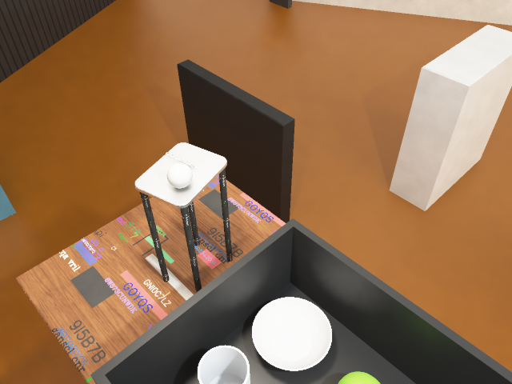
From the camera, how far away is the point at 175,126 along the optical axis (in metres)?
2.460

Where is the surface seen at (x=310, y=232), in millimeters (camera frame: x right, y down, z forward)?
(94, 69, 774)

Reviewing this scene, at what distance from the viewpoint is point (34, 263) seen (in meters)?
1.808

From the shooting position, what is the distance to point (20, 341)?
5.142 feet

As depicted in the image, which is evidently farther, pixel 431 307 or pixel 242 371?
pixel 431 307

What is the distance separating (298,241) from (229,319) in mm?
182

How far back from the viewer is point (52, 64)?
2983 millimetres

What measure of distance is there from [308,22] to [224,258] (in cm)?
285.0

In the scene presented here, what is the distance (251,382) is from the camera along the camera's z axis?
29.83 inches

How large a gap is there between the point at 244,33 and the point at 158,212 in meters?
2.531

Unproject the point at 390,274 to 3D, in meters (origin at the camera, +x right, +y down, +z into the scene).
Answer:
(0.521, 0.317, 1.745)

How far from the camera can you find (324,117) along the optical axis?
250.3 centimetres

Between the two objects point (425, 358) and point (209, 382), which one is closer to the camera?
point (425, 358)

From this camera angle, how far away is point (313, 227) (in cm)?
192.2

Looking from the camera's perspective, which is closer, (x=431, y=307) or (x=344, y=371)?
(x=344, y=371)

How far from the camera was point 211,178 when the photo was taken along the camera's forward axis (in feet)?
2.399

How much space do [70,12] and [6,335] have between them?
2.528m
